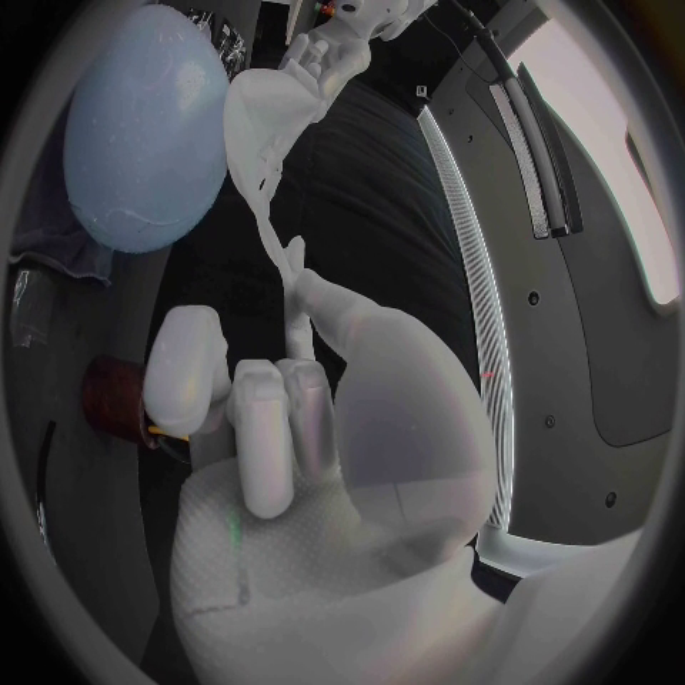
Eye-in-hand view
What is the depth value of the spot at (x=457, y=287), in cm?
130.3 centimetres
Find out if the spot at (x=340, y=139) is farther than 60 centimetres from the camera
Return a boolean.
true
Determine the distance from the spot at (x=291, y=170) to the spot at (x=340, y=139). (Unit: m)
0.539 metres
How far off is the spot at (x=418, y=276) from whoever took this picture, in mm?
1086 millimetres
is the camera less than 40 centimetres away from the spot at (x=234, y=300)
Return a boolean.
false
